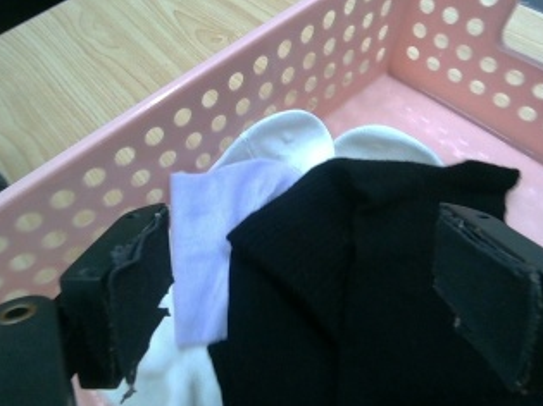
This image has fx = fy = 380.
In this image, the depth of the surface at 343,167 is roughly 18.2 centimeters.
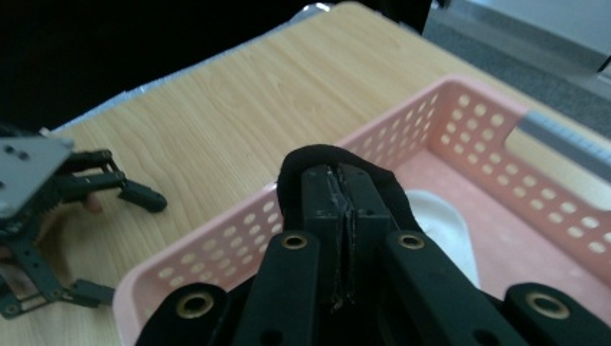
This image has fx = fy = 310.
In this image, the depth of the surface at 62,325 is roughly 24.2 centimeters.
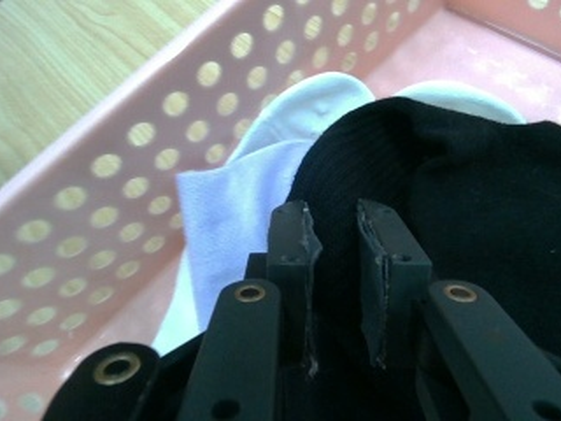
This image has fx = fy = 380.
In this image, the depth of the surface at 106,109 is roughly 11.5 centimeters.
